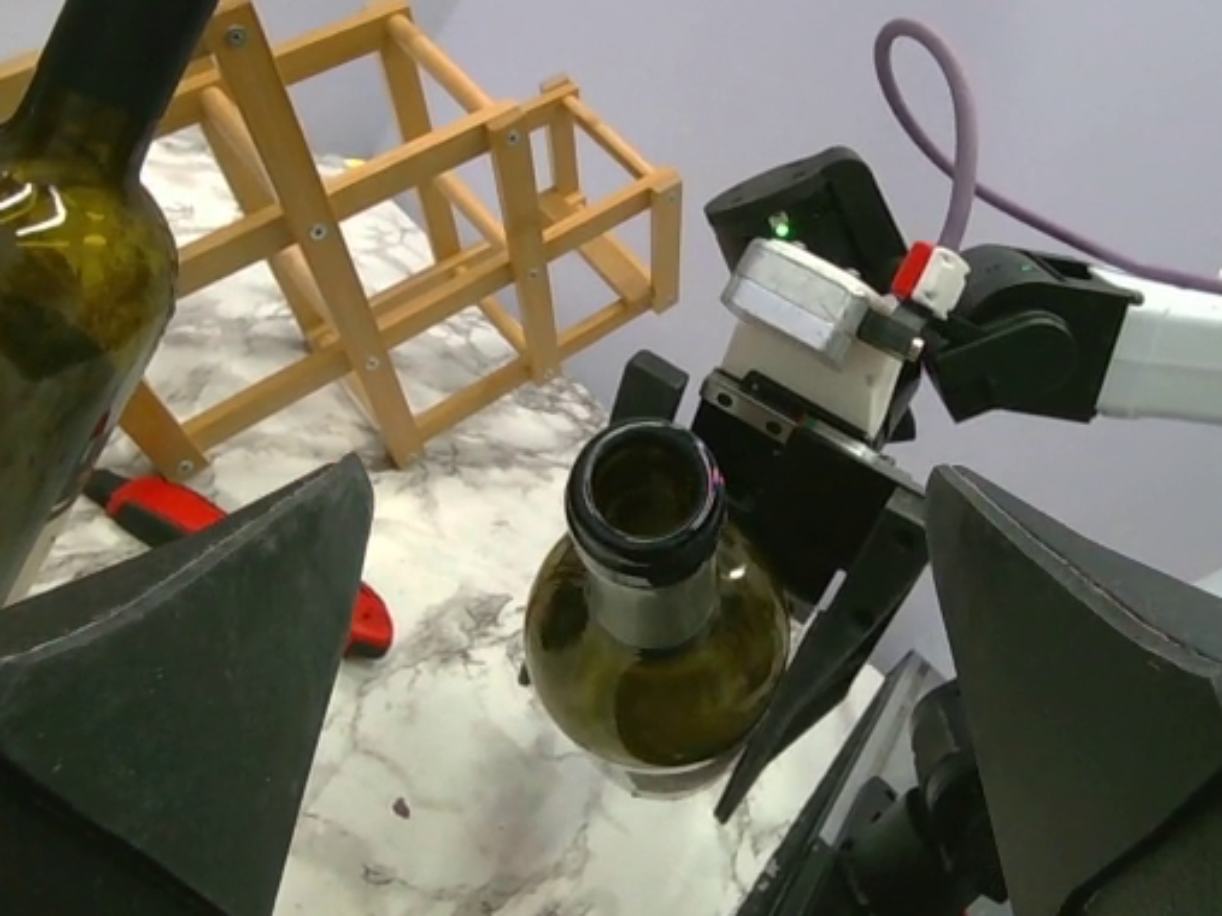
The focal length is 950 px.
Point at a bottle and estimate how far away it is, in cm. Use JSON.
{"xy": [656, 615], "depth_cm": 19.4}
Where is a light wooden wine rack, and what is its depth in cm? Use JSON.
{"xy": [232, 92], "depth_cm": 35.1}
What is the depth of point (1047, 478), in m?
0.762
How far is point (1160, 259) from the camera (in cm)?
66.8
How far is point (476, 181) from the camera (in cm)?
68.2
